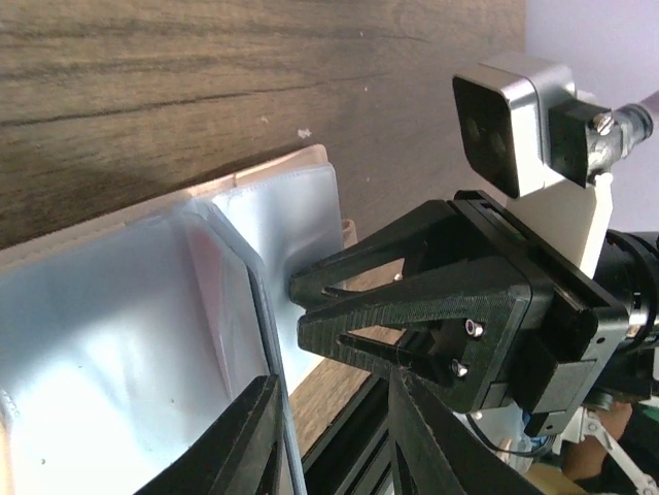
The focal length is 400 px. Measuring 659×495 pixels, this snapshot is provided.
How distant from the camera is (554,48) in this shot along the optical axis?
54.0cm

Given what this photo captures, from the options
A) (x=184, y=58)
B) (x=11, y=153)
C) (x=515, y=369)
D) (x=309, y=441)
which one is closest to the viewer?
(x=11, y=153)

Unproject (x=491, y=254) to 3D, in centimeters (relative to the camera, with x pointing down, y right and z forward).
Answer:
(0.1, 6.1, 15.5)

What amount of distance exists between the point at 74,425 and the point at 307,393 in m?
0.12

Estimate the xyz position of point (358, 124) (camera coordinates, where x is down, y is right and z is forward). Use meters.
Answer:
(-0.069, 0.014, 0.220)

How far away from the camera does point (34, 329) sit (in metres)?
0.10

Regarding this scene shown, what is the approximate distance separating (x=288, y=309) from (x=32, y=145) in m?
0.11

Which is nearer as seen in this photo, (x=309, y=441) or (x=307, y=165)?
(x=307, y=165)

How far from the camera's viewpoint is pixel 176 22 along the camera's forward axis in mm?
128

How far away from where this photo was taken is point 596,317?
12.5cm

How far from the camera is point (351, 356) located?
15.6 cm

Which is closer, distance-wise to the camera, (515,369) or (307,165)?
(515,369)

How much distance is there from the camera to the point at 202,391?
0.474 ft

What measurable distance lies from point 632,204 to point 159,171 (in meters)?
0.65

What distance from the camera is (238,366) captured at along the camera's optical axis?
0.490 ft

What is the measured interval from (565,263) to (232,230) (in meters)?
0.12

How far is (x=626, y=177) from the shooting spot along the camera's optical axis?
0.56 metres
